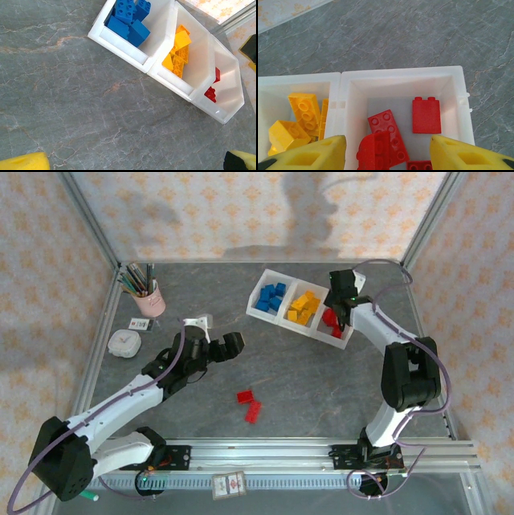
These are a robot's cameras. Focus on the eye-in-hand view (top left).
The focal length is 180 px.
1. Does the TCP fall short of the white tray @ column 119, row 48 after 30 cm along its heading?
no
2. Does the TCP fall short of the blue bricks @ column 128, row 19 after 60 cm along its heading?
no
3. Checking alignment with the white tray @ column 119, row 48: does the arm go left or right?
left
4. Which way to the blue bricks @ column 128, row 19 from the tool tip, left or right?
left
